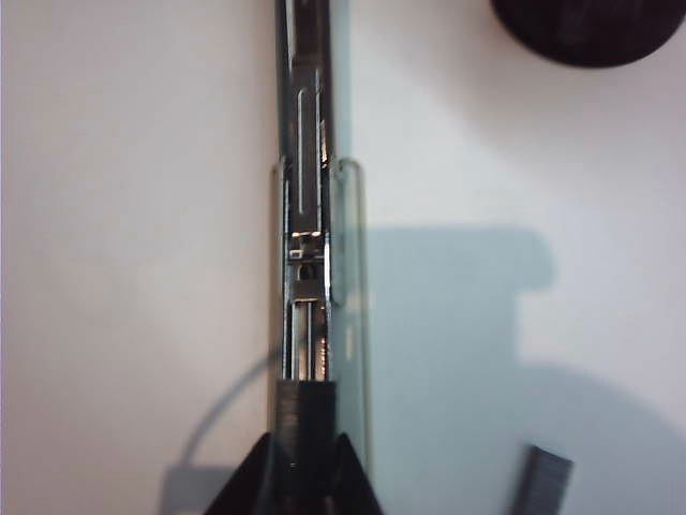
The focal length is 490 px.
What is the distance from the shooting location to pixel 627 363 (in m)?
0.176

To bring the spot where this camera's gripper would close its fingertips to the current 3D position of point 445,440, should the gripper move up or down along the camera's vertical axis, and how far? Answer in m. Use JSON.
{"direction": "down", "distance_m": 0.029}

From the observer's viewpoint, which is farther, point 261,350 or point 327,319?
point 261,350

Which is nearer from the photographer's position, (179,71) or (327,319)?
(327,319)

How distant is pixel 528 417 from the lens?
6.89 inches

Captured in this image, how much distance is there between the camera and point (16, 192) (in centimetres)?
20.6

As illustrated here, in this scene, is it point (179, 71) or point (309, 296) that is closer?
point (309, 296)

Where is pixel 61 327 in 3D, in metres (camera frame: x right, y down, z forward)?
(-0.114, 0.029, 0.195)

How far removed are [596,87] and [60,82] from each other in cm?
22.5

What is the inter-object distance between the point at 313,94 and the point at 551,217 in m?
0.100

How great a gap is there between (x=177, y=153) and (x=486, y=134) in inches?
4.98

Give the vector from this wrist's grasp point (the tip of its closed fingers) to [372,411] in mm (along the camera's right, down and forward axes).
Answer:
(17, 20, 84)

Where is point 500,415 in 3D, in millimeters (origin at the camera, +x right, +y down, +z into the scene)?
(54, 57, 176)

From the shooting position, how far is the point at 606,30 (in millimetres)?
188

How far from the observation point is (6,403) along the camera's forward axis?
0.191 metres

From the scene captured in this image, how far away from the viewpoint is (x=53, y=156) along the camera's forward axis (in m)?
0.208

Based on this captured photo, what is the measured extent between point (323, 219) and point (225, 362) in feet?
0.228

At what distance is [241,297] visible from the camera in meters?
0.191

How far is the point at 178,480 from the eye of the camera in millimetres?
181

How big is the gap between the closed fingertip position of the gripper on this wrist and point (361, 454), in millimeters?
90

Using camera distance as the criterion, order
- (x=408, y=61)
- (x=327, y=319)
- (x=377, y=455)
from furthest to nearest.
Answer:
(x=408, y=61) → (x=377, y=455) → (x=327, y=319)

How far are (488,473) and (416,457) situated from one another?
0.025 metres

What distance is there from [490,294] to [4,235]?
0.652ft

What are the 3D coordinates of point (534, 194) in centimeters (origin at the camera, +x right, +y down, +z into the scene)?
(7.2, -2.4, 18.9)

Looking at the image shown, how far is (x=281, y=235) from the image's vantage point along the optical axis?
0.533ft

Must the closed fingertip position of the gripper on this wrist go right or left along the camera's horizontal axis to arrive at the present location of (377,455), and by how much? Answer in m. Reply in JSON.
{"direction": "right", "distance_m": 0.019}

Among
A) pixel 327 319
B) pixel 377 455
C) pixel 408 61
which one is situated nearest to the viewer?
pixel 327 319
